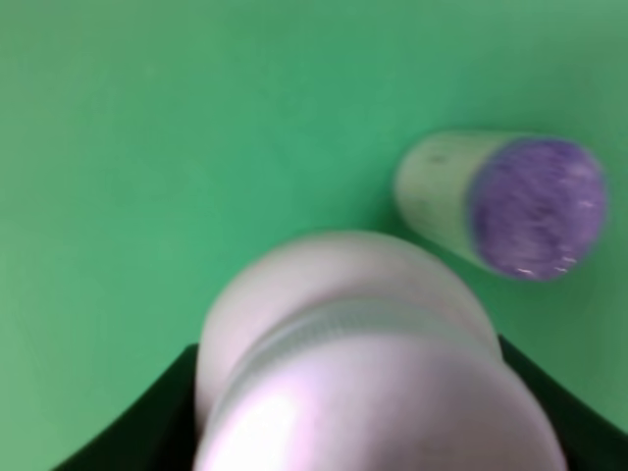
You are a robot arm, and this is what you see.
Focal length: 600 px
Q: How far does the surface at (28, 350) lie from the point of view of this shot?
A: about 31.2 cm
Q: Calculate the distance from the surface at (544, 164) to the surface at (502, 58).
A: about 12.2 cm
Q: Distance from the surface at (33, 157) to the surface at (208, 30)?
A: about 10.5 cm
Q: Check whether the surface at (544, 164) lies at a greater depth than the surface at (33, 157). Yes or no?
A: no
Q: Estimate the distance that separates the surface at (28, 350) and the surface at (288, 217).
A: about 15.2 cm
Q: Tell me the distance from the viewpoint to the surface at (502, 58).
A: about 33.1 cm
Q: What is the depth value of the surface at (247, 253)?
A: about 32.5 cm
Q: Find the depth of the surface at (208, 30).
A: about 29.6 cm
